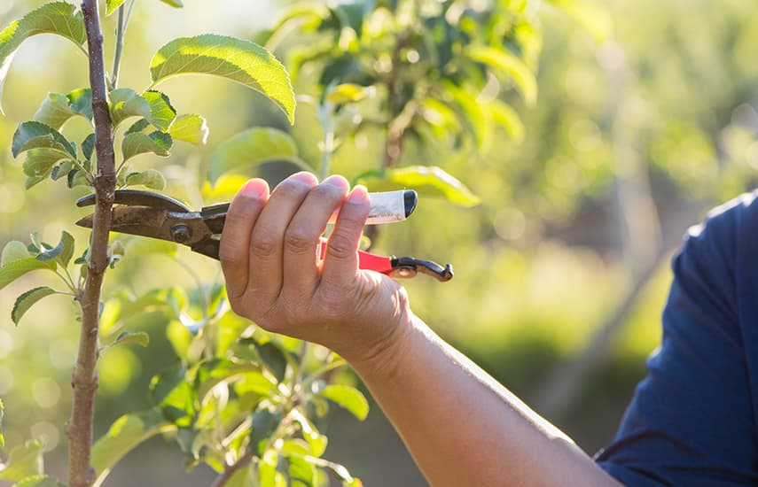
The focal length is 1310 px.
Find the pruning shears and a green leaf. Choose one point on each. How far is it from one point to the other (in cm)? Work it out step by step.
Pruning shears: pixel (214, 216), depth ≈ 70.6 cm
Green leaf: pixel (226, 65), depth ≈ 67.1 cm
Difference in the image plane ≈ 7.7 cm
Depth difference = 70.6 - 67.1 = 3.5 cm
Straight-line distance = √(difference in the image plane² + depth difference²) = √(7.7² + 3.5²) = 8.5 cm
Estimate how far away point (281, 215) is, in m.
0.659
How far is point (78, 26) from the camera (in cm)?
66.4
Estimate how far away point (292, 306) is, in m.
0.681
